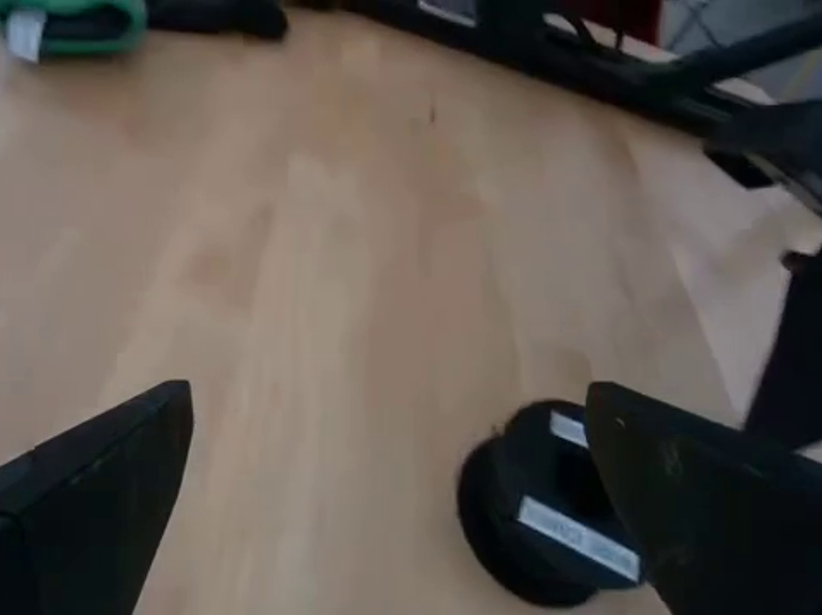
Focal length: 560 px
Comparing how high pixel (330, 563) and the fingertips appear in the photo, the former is lower.
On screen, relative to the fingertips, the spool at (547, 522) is lower.
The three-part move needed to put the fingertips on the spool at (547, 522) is 6 cm right, 7 cm down and 5 cm forward.
